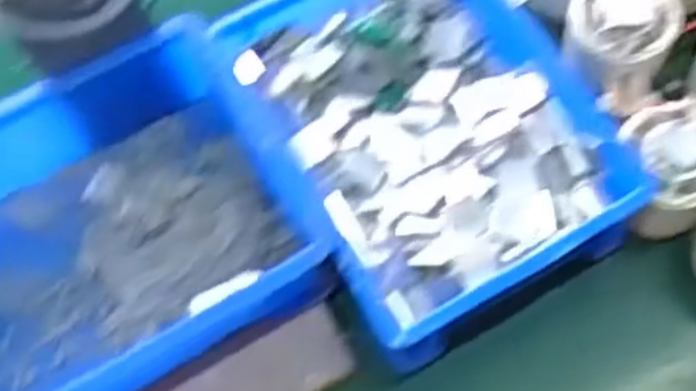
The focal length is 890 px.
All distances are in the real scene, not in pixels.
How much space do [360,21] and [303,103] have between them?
0.174 feet

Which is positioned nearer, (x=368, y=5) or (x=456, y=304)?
(x=456, y=304)

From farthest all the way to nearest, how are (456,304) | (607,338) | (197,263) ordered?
(607,338) > (197,263) > (456,304)

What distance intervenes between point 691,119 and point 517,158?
0.308ft

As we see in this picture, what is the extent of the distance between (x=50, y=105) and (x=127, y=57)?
0.045 m

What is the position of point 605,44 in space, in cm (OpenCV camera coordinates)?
(13.6, -8.0, 46.1)

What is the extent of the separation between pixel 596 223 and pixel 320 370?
152 mm

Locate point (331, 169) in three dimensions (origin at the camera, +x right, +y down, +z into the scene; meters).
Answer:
(-0.008, -0.013, 0.453)

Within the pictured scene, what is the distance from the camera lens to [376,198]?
0.452m

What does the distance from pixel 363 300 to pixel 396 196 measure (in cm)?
7.0

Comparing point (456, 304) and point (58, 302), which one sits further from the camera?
point (58, 302)

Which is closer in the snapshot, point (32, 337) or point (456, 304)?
point (456, 304)

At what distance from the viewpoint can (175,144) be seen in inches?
19.24

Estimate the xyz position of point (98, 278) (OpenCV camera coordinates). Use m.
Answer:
(-0.125, 0.042, 0.461)

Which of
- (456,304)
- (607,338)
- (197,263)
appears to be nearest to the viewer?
(456,304)

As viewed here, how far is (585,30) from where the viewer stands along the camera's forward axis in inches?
18.58

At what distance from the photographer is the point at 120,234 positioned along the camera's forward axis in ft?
1.485

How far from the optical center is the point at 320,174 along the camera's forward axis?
0.451 metres

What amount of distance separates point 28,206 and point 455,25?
9.67 inches

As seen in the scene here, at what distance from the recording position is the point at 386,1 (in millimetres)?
477

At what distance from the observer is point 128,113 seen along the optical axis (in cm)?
48.2

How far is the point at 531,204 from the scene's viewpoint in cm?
42.0

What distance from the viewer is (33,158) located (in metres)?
0.475
